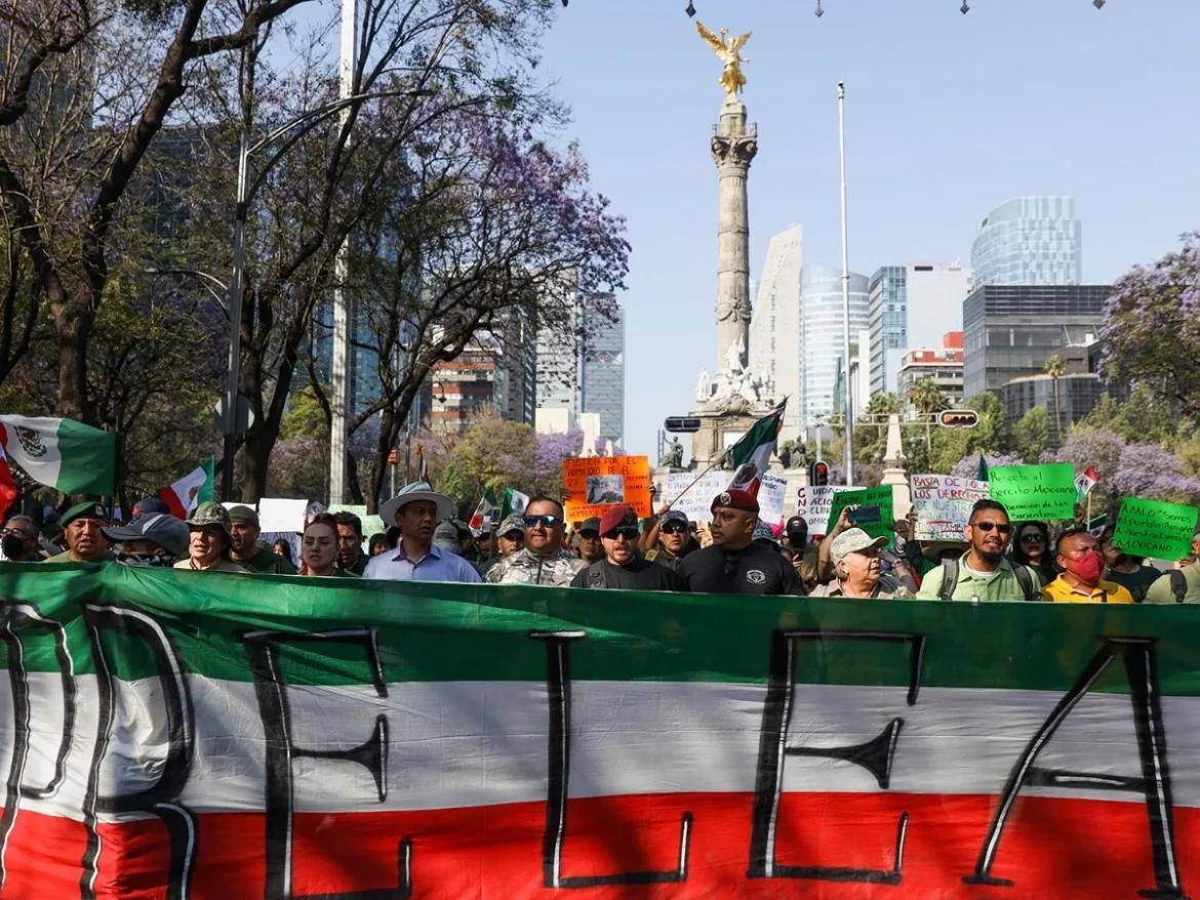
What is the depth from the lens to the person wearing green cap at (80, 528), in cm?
691.0
